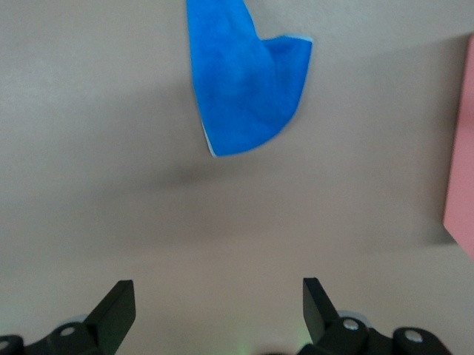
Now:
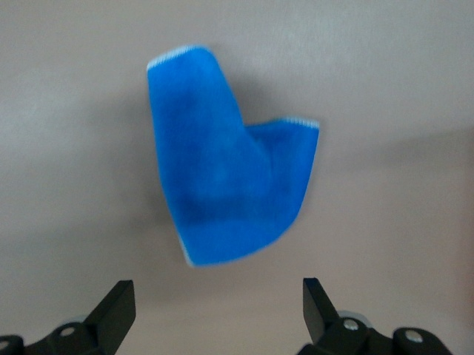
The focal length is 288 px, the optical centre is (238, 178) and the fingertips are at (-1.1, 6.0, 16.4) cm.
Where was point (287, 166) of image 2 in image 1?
[288, 72]
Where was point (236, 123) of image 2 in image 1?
[251, 34]
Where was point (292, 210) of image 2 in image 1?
[291, 109]
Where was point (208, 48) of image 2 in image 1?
out of view
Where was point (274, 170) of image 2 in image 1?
[278, 76]
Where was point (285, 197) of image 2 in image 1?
[285, 98]
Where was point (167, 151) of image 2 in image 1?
[199, 57]
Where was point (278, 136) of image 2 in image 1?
[282, 48]
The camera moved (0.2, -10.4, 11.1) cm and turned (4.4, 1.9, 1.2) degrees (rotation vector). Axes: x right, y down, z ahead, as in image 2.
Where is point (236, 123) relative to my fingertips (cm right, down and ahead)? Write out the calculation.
Same point in image 1: (251, 34)
Lens distortion: small
Corrected for the turn = (251, 34) rotated by (-4.4, -1.9, -1.2) degrees = (238, 61)
Disparity in y = 61 - 123 = -62 px
Pixels from centre = 61 - 178 = -117 px
Depth = (focal length * move down - pixels from centre * move ahead) / disparity = (288 * (-10.4) - (-117) * 11.1) / (-62) = (-2995.2 - (-1298.7)) / (-62) = -1696.5 / (-62) = 27.4 cm
Right of the camera = (x - centre x) * depth / focal length = (236 - 238) * 27.4 / 288 = -0.2 cm
Down from the camera = (y - centre y) * depth / focal length = (123 - 178) * 27.4 / 288 = -5.2 cm
From the fingertips = (right, down, depth) - fingertips = (-0.2, -5.2, 27.4) - (-1.1, 6.0, 16.4) = (0.9, -11.2, 11.0) cm
Is that point where the fingertips would close? no
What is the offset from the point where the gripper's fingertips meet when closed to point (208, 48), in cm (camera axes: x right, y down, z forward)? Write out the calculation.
Same point in image 1: out of view, so can't triangulate
Estimated depth ≈ 27.0 cm
Right of the camera = (x - centre x) * depth / focal length = (208 - 238) * 27.0 / 288 = -2.8 cm
Down from the camera = (y - centre y) * depth / focal length = (48 - 178) * 27.0 / 288 = -12.2 cm
From the fingertips = (right, down, depth) - fingertips = (-2.8, -12.2, 27.0) - (-1.1, 6.0, 16.4) = (-1.7, -18.2, 10.6) cm
Is that point where the fingertips would close? no
